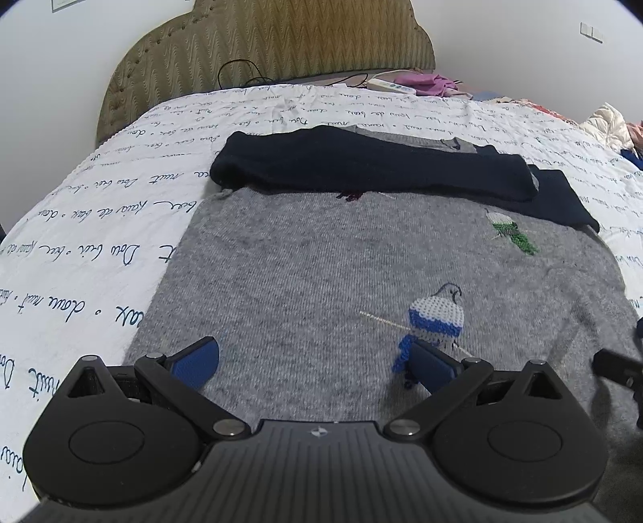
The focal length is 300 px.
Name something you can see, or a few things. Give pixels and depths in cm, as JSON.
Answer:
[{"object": "grey knitted sweater", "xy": [321, 262], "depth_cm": 20.3}]

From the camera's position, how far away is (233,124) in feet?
1.488

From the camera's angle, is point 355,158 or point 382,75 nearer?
point 355,158

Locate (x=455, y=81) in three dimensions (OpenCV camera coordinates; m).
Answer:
(0.808, -1.094, 1.358)

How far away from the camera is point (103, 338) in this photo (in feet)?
0.514

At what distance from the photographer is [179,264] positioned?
0.655 ft

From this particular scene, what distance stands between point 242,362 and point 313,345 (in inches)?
1.54

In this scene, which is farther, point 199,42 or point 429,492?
point 199,42

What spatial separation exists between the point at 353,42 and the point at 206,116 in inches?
42.72

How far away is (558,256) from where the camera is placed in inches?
8.32

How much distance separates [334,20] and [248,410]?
1.453 metres

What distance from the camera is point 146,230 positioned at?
23.8 centimetres

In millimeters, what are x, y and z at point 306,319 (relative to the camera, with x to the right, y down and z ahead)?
(-6, 29, 170)

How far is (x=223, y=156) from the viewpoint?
300 mm

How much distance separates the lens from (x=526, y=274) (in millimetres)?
196

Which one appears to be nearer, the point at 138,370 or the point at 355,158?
the point at 138,370

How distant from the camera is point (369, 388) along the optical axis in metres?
0.139

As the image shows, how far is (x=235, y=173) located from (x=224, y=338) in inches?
6.65
